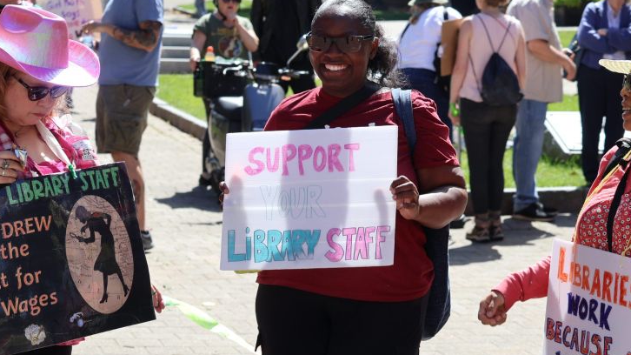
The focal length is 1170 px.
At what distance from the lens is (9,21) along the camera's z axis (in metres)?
3.80

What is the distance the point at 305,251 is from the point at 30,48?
1.10m

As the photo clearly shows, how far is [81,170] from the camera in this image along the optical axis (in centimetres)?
373

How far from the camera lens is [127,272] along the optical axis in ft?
12.4

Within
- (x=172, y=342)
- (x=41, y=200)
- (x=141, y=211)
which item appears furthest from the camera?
(x=141, y=211)

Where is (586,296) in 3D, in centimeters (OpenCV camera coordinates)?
(86, 38, 368)

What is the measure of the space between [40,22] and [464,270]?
5.32 meters

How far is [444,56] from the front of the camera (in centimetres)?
967

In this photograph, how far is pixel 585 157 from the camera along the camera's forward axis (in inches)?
440

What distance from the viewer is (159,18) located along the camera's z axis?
8835mm

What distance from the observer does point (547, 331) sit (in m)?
3.85

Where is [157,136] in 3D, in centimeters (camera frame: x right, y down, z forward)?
(-204, -53, 1516)

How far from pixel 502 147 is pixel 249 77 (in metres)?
2.71

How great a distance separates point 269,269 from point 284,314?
0.17 metres

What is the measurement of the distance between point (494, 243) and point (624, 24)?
2.66 meters

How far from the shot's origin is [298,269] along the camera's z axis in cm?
380

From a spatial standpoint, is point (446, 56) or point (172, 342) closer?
point (172, 342)

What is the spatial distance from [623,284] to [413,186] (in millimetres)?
701

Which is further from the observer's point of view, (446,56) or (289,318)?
(446,56)

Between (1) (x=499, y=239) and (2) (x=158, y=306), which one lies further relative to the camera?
(1) (x=499, y=239)

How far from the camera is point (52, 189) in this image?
143 inches

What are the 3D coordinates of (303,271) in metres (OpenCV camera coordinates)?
(-0.04, 0.31, 3.82)

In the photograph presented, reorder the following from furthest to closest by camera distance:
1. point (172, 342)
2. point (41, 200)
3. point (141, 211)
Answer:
point (141, 211) > point (172, 342) > point (41, 200)
